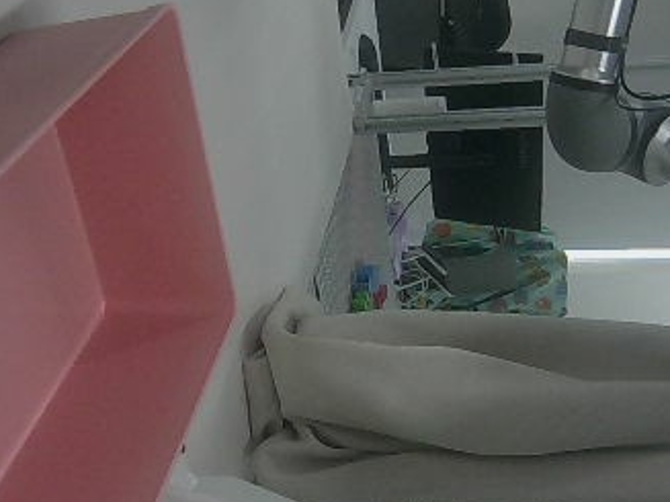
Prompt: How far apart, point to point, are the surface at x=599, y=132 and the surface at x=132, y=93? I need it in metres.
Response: Approximately 0.744 m

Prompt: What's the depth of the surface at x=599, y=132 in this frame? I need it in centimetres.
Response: Approximately 114.6 cm

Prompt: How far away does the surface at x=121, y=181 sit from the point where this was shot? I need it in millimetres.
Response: Approximately 586 mm

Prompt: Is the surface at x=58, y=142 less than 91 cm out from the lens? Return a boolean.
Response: True

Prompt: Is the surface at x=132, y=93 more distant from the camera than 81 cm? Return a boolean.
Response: False

